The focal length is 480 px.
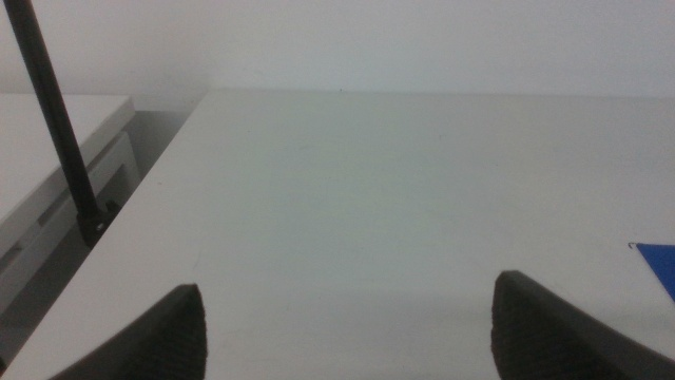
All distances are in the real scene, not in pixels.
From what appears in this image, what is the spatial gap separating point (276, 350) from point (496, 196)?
23.2 cm

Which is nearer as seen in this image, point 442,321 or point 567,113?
point 442,321

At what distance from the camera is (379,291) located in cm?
31.3

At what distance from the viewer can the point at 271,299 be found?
30.8 centimetres

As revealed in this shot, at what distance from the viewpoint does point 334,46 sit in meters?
0.59

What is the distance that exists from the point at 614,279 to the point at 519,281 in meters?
0.26

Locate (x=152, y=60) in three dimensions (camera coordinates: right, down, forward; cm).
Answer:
(-24.4, -16.9, 61.4)

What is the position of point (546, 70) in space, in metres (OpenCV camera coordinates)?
(0.252, -0.151, 0.591)

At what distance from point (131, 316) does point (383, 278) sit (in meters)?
0.16

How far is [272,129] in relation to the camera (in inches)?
20.67

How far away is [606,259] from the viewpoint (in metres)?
0.34

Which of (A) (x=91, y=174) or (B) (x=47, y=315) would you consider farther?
(A) (x=91, y=174)

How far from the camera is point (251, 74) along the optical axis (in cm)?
61.6

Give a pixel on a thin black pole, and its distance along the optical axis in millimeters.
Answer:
(58, 127), 386 millimeters

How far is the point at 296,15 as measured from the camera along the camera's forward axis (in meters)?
0.57

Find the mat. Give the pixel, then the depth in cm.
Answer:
(659, 262), 33.5 cm

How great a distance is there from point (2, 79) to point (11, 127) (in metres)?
0.15

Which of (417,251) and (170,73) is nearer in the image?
(417,251)

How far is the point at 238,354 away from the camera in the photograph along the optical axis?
27.2 centimetres

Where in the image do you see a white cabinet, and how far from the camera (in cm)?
[53,179], 45.0 cm
